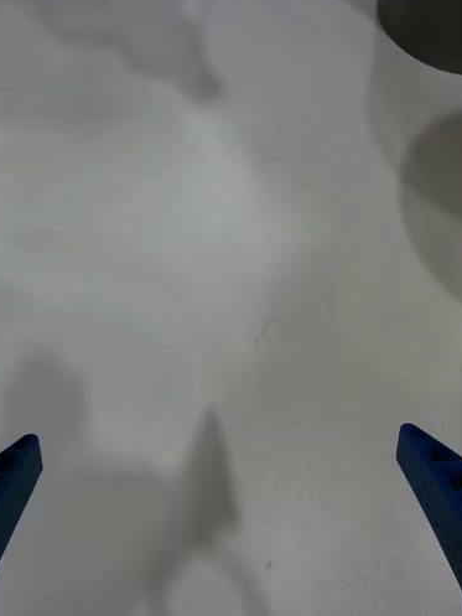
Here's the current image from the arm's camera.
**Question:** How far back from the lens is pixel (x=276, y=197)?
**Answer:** 39.7 cm

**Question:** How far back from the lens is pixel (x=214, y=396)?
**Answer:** 32.7 cm

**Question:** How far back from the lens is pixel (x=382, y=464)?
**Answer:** 32.8 cm

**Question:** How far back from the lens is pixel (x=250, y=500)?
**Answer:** 30.7 cm

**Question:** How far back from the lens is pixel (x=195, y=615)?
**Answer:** 27.7 cm

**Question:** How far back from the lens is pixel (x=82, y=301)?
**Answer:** 33.5 cm

